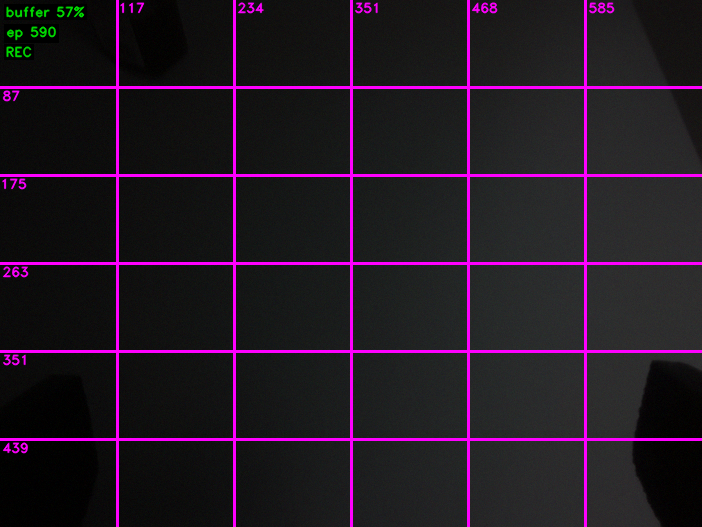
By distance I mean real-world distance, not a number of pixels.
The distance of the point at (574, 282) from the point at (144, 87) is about 36.9 centimeters.
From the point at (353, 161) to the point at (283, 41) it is 14.6 centimeters.
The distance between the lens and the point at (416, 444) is 33.0 centimeters.
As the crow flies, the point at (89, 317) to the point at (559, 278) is 31.9 centimeters.
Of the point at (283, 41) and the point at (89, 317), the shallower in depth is the point at (89, 317).
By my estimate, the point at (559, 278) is 39.4 centimeters from the camera.
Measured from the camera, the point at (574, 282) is 39.3 centimeters away.
